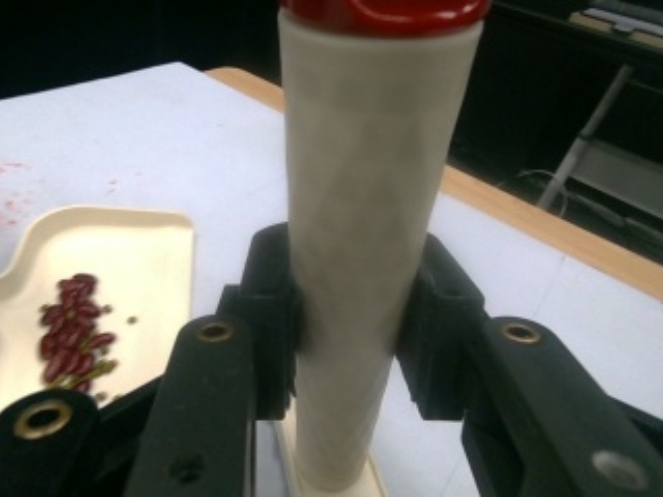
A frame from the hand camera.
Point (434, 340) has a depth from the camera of 8.0 centimetres.
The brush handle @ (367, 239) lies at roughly 7.2 centimetres from the camera.
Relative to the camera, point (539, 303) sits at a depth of 35.3 centimetres.
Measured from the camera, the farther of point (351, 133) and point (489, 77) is point (489, 77).
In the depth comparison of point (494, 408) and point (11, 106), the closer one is point (494, 408).
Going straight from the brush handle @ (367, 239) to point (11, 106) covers 49.9 centimetres.
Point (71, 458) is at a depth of 5.0 centimetres.
